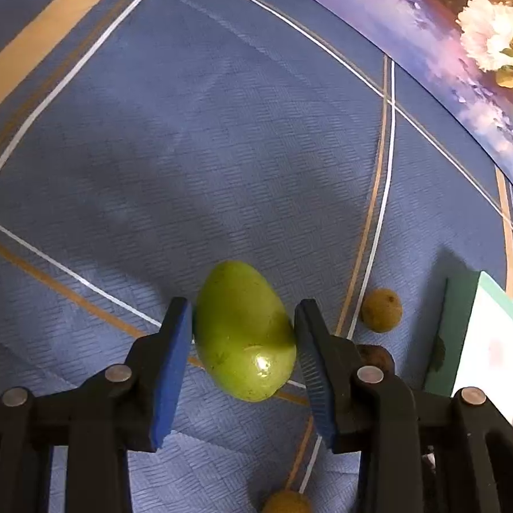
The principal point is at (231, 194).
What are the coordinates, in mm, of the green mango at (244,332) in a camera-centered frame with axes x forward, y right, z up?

108, 2, -37

